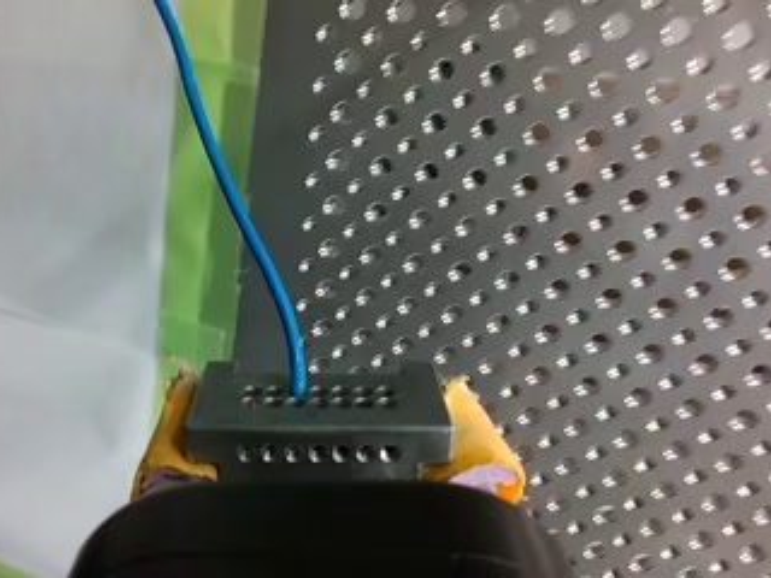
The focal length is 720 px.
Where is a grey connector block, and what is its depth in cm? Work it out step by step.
Pixel: (365, 429)
Edges: (189, 422), (449, 422)
Size in the image = 449 - 189 = 260 px
True size ≈ 4.1 cm
Depth = focal length * true size / size in the image = 720 * 4.1 / 260 = 11.4 cm
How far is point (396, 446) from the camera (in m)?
0.114
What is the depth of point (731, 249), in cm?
27.3
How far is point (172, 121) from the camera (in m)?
0.340
